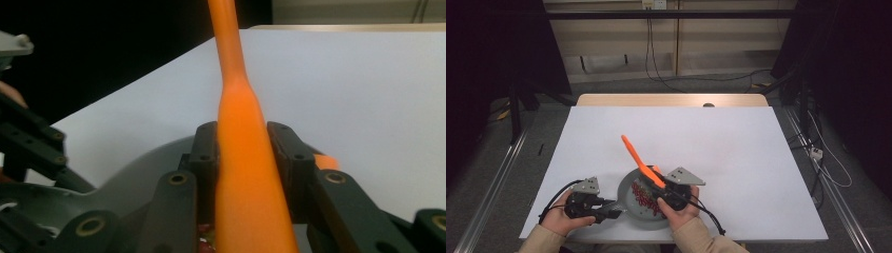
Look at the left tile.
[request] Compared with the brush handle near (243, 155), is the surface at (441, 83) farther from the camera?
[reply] Yes
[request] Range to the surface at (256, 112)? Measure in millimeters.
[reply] Roughly 110 mm
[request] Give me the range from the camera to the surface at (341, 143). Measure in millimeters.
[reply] Roughly 187 mm
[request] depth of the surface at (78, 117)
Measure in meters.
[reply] Roughly 0.33 m
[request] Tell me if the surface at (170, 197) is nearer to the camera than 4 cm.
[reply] No
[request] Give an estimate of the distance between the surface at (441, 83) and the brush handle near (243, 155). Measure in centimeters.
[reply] Roughly 24 cm
